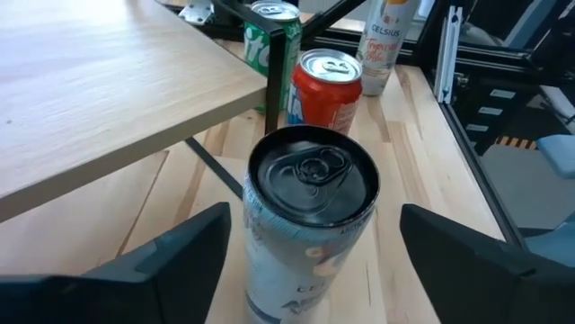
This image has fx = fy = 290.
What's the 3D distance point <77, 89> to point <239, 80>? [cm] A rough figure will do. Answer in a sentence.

Measured in 3D, the distance from point <77, 89> to point <239, 80> is 8 cm.

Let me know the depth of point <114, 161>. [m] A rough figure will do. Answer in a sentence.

Point <114, 161> appears at a camera distance of 0.13 m.

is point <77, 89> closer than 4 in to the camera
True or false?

false

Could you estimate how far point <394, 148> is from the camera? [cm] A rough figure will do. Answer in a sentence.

In this image, the depth of point <394, 148> is roughly 37 cm.

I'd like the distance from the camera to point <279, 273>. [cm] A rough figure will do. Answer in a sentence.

The depth of point <279, 273> is 13 cm.

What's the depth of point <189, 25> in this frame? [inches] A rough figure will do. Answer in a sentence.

The camera sees point <189, 25> at a depth of 8 in.

